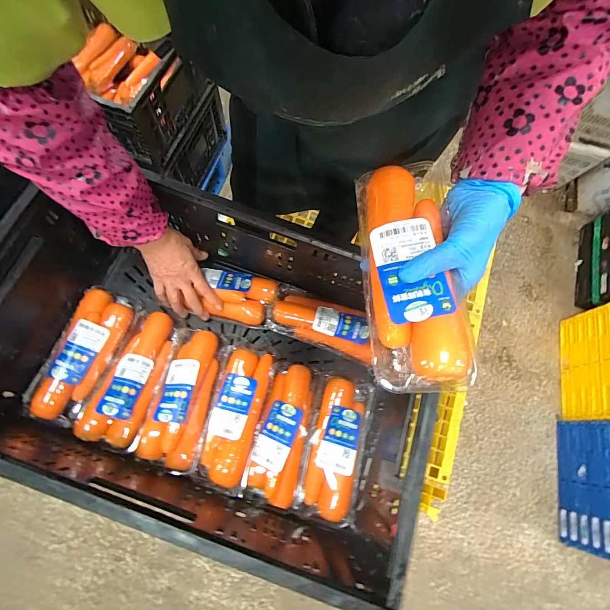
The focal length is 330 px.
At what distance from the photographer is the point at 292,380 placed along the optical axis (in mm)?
578

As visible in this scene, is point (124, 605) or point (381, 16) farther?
point (124, 605)

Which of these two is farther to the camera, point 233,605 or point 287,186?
point 233,605

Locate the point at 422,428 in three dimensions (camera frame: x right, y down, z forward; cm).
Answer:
(14.0, 14.7, 39.7)

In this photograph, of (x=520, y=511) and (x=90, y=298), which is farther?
(x=520, y=511)

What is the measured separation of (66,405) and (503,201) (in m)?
0.665

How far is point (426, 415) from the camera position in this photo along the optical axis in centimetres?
40.1

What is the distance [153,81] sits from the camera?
2.771 feet

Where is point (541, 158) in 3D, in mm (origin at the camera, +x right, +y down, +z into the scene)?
(213, -133, 300)

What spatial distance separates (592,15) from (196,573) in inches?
57.48

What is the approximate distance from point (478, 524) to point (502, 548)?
101 millimetres

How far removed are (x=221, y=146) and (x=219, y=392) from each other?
1097 mm

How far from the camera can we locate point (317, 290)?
2.003 feet

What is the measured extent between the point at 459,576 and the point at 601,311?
101.7 cm

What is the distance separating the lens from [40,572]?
1.031 meters

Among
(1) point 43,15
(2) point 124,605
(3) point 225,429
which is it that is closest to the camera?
(1) point 43,15

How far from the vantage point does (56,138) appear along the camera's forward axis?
32.3 centimetres

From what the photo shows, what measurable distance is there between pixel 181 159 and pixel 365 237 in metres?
0.965

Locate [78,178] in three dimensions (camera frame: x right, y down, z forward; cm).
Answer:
(-25.0, -14.0, 36.7)

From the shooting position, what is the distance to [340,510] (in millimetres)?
515

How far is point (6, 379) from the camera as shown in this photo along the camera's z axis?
502 millimetres

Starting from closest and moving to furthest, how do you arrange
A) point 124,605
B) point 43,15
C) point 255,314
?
1. point 43,15
2. point 255,314
3. point 124,605

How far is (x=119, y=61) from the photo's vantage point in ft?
3.333
